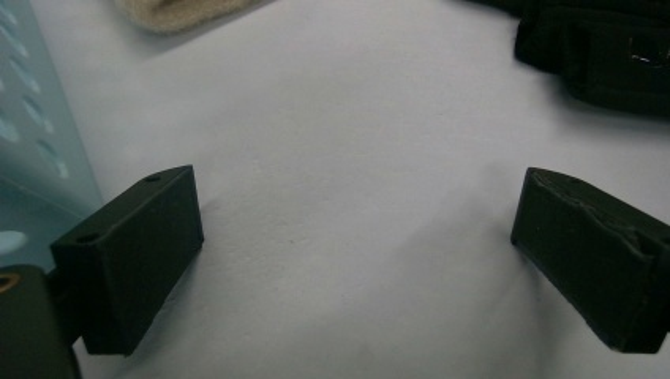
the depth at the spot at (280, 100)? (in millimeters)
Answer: Approx. 118 millimeters
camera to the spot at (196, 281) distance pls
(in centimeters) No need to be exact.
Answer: Approx. 9 centimeters
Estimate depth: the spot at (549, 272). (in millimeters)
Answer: Approx. 77 millimeters
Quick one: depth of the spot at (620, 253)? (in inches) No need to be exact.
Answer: Approx. 2 inches
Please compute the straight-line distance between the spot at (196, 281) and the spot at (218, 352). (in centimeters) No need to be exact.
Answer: Approx. 2 centimeters
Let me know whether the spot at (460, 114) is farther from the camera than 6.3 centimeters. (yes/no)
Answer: Yes
